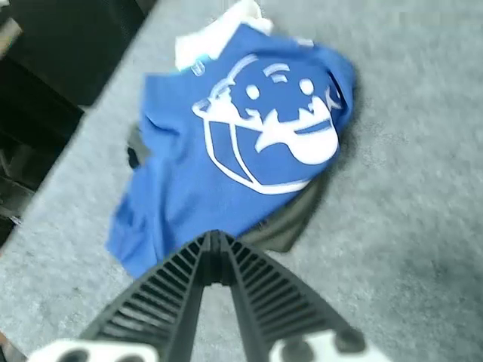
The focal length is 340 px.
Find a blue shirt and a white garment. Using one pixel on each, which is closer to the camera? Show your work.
Blue shirt: at (240, 127), depth ≈ 26.3 cm
White garment: at (208, 41), depth ≈ 36.6 cm
Depths: 26.3 < 36.6
Answer: blue shirt
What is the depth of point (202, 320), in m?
0.271
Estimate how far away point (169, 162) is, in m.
0.275
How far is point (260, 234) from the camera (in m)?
0.251
